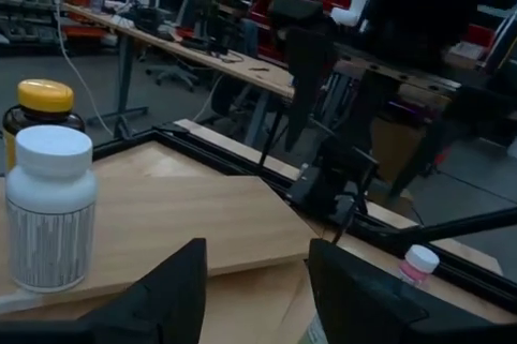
1. Hmm, which would you say is smaller in real life, the white bottle near 50,180 or the yellow cap near 46,95?
yellow cap
2. Given the white bottle near 50,180, is the small pink bottle near 419,263 down or up from it in the picture?
down
3. Compared with the small pink bottle near 419,263, is the white cap near 53,146 closer to the camera or farther from it?
closer
4. Direction check: does moving the small pink bottle near 419,263 to the white bottle near 50,180 mean going left or right in the image?
left
5. From the viewpoint of the camera, is the small pink bottle near 419,263 to the right or left of the yellow cap near 46,95?
right
6. If the robot picked up the white cap near 53,146 and carried it over to the small pink bottle near 419,263, would it move up or down in the image?
down
